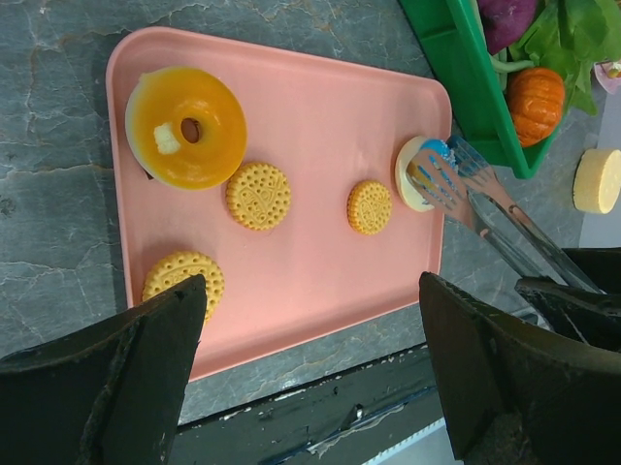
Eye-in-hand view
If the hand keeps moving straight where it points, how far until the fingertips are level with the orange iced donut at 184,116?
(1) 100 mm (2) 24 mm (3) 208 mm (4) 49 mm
(1)
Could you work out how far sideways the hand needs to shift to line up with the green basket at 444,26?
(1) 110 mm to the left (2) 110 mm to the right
(2)
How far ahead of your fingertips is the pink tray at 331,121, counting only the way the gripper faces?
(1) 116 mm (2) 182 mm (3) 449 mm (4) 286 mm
(2)
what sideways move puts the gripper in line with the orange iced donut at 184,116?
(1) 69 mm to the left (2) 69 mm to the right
(1)
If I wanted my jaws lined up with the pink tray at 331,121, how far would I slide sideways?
15 mm to the right
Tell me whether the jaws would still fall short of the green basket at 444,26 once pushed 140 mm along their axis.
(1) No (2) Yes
(2)
